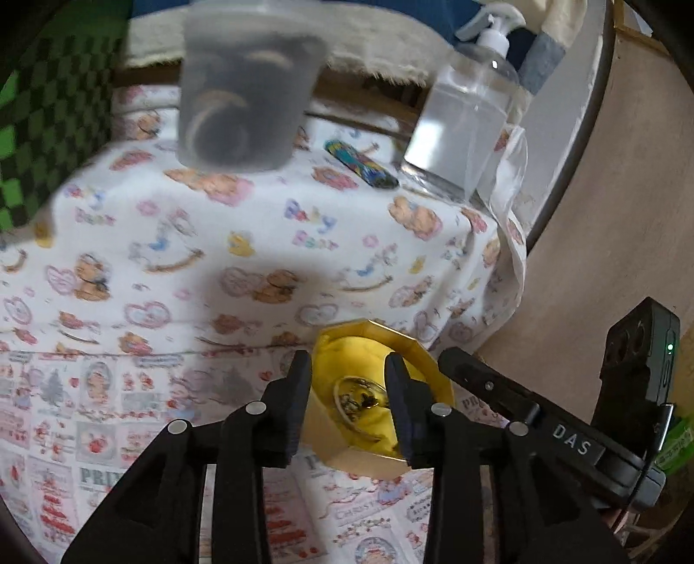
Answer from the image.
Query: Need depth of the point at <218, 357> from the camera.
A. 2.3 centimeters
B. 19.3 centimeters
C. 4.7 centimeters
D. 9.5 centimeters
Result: B
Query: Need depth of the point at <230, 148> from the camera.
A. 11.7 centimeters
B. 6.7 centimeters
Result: A
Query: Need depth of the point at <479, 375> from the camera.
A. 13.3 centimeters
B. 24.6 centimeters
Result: A
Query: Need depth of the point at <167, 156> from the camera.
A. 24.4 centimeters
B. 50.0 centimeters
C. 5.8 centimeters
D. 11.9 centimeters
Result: D
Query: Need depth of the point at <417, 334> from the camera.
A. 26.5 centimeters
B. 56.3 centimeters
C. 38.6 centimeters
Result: A
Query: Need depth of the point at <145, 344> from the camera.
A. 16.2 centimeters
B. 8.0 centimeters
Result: A
